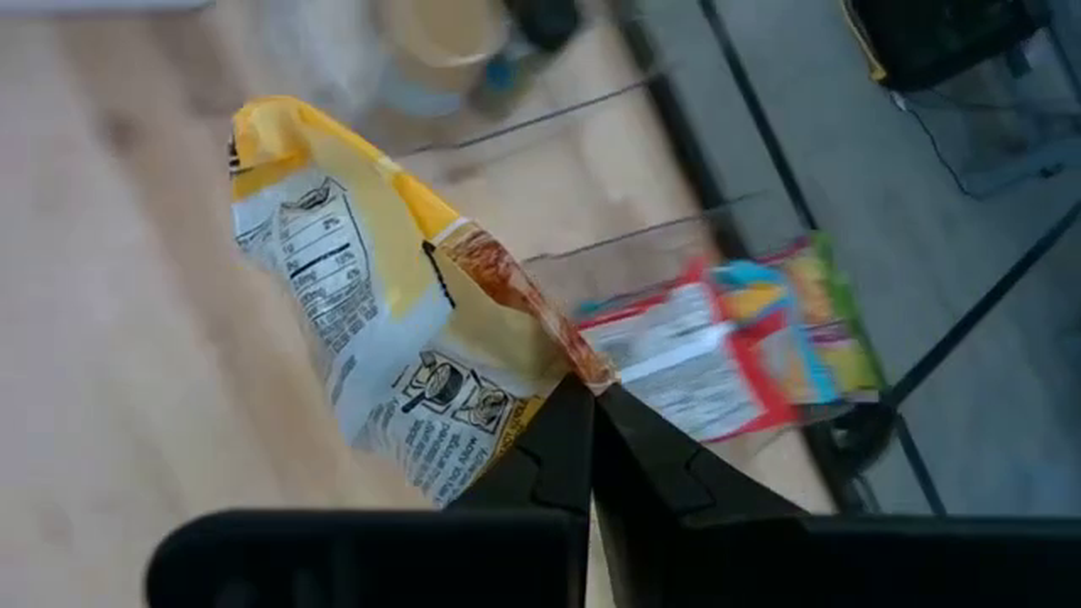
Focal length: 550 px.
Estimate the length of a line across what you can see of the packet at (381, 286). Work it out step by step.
True size ≈ 4.5 cm
Opposite edges: (315, 347), (459, 216)
Apparent size = sqrt((459 - 315)^2 + (347 - 216)^2) = 195 px
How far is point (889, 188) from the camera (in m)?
2.290
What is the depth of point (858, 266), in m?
2.090
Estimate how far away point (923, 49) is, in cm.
228.7
